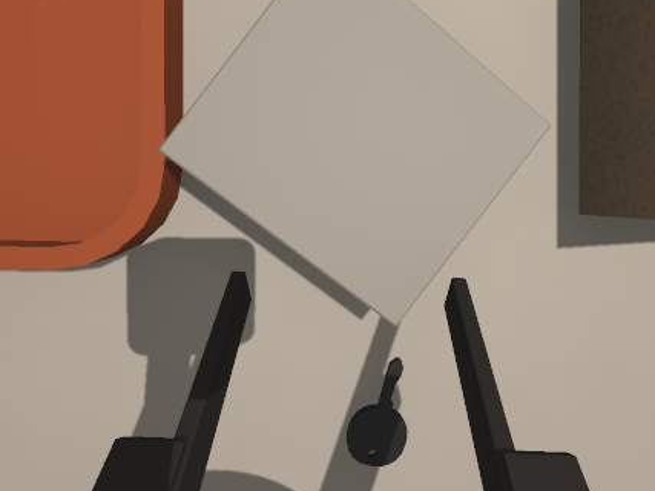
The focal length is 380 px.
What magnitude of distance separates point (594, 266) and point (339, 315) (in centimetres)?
11.4

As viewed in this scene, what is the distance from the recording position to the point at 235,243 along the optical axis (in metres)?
0.15

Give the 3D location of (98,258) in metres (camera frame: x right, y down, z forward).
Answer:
(-0.078, 0.004, 0.134)

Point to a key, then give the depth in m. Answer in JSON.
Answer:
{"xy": [379, 425], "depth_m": 0.164}

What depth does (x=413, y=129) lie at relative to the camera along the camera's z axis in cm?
11.9

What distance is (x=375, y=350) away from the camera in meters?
0.16

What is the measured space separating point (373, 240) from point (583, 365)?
124mm

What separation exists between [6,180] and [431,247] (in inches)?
6.14

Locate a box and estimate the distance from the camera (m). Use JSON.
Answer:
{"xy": [356, 131], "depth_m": 0.118}

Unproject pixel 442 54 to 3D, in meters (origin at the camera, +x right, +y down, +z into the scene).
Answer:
(0.037, -0.061, 0.116)

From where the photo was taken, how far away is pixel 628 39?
0.13 metres

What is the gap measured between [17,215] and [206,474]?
0.13 m

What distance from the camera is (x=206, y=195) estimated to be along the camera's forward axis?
0.15 meters

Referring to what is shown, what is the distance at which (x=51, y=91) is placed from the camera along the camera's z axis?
0.14 meters

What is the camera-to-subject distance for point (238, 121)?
0.381ft

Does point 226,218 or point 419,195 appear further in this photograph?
point 226,218

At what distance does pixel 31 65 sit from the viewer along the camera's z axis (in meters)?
0.14

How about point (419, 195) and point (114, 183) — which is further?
point (114, 183)
